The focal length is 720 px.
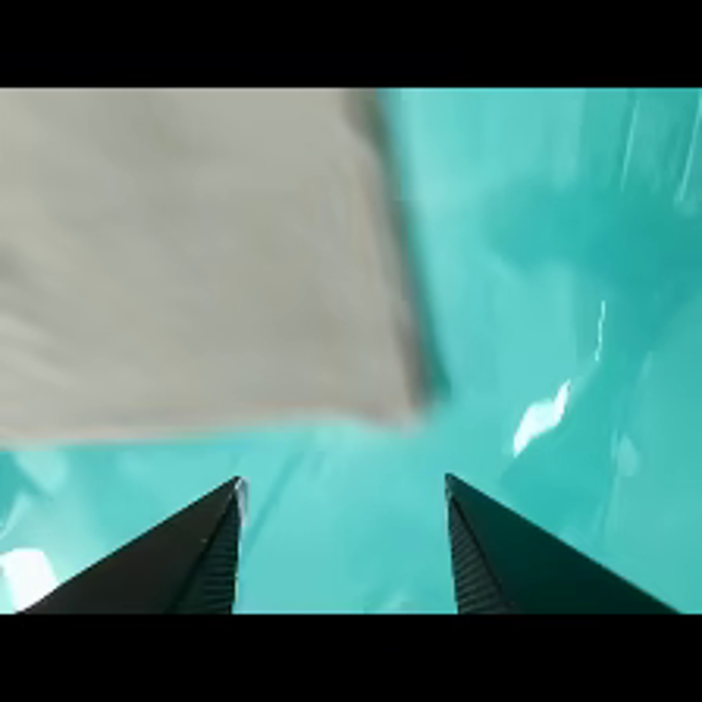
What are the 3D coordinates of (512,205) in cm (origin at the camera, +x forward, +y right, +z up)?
(24.7, 7.1, 6.4)

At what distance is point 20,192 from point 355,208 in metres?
0.15

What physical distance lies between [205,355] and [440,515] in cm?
12.3

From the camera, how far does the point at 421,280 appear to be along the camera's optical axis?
0.27 meters

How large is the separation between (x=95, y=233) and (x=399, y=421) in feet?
0.49

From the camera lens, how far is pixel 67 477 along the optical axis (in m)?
0.38

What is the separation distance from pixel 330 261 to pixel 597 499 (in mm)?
140

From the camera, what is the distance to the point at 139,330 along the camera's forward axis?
0.32 metres

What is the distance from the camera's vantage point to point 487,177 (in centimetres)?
24.6

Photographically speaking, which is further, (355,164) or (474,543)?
(355,164)

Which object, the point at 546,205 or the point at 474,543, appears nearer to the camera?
the point at 474,543

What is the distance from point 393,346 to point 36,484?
218 millimetres

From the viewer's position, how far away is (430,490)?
12.04 inches

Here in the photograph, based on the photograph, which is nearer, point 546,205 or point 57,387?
point 546,205

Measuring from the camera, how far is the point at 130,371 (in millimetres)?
328

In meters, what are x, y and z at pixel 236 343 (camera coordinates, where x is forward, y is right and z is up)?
(0.304, -0.029, 0.020)

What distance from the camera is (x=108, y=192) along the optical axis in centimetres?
29.5

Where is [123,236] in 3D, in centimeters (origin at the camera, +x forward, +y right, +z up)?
(30.1, -7.6, 6.4)

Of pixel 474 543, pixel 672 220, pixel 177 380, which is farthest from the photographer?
pixel 177 380

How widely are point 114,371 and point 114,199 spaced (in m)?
0.08

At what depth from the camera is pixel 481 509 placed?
0.15 meters

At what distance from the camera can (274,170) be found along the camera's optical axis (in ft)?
0.88

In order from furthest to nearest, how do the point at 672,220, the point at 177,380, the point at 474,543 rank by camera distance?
the point at 177,380, the point at 672,220, the point at 474,543
